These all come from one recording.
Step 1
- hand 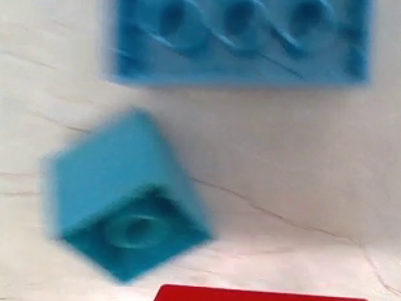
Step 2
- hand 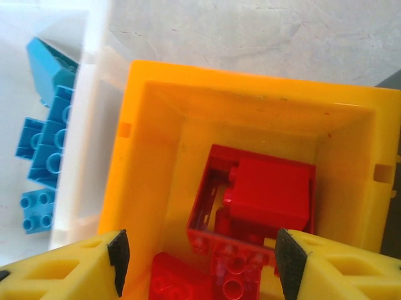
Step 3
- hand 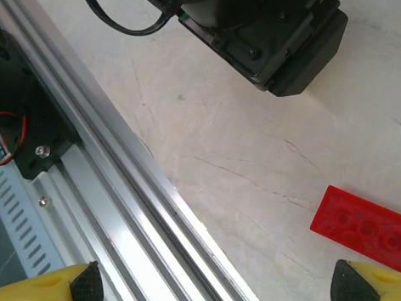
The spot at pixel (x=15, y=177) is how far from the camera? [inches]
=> About 13.7 inches
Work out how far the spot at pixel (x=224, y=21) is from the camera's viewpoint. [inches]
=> About 6.7 inches
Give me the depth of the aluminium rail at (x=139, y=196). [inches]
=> About 11.5 inches
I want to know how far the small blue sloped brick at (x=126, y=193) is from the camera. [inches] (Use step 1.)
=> About 4.8 inches
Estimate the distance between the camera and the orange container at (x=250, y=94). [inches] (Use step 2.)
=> About 4.2 inches
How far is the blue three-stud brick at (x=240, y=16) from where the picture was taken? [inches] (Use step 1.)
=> About 5.0 inches
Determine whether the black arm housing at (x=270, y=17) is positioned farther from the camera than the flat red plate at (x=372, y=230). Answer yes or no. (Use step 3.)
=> No
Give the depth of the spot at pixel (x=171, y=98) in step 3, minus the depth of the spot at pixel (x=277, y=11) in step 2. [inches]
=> 4.6 inches
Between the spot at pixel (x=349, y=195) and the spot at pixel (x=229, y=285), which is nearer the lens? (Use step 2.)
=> The spot at pixel (x=349, y=195)
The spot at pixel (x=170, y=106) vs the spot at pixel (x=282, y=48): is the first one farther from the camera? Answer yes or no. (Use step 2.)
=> No
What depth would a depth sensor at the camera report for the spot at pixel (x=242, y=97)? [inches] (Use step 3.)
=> About 10.9 inches
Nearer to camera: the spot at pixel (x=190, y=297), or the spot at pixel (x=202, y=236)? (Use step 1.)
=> The spot at pixel (x=190, y=297)
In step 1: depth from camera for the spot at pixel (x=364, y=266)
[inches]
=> About 5.8 inches
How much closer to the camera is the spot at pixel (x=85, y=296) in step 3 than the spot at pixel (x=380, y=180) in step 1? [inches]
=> 2.4 inches
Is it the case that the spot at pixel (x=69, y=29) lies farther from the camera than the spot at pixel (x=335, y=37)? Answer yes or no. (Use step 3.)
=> Yes
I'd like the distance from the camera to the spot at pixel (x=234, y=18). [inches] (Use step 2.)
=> About 7.5 inches
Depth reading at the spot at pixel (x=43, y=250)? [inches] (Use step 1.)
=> About 6.3 inches
